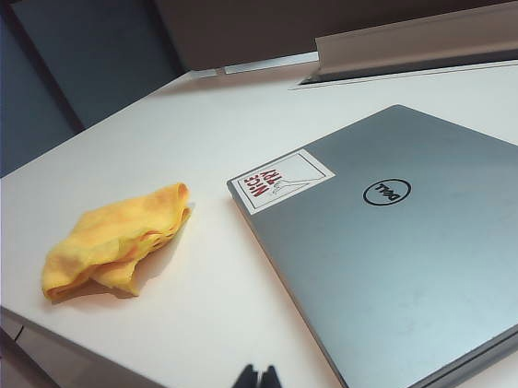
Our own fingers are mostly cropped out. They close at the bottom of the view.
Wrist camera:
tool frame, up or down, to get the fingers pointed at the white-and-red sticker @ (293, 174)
down
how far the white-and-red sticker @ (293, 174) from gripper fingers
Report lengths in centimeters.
roughly 34.9 cm
